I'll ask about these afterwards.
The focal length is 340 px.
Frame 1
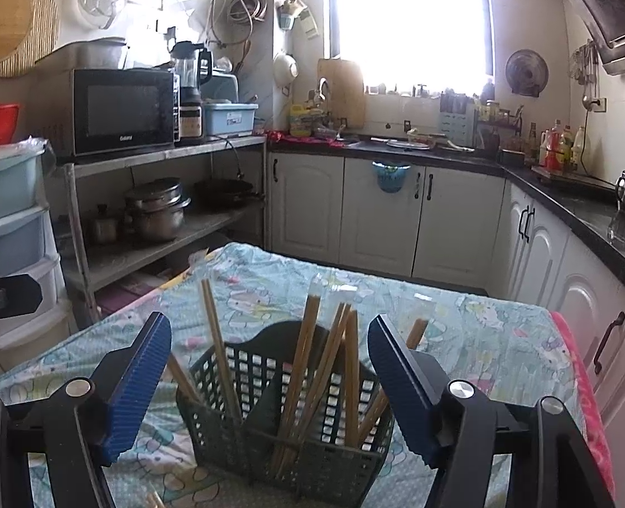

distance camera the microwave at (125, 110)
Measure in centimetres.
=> 87.1
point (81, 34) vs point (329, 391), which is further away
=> point (81, 34)
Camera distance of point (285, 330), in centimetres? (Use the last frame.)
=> 29.0
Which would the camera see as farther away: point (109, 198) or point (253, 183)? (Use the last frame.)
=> point (253, 183)
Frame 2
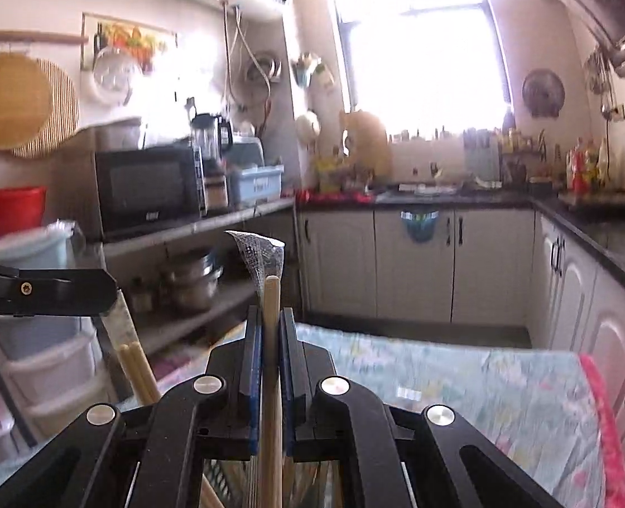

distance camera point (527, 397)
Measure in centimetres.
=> 44.0
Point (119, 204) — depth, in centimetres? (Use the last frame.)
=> 91.6
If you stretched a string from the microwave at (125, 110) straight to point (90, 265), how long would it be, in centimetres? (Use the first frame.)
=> 52.5
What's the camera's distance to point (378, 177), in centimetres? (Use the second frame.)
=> 215.0
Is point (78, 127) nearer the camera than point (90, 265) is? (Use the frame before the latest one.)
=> yes
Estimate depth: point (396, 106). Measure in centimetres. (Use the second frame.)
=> 210.4
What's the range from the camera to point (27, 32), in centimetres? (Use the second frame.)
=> 73.2
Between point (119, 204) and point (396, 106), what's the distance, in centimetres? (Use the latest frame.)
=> 185.8
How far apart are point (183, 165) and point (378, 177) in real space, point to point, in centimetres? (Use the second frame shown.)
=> 137.4
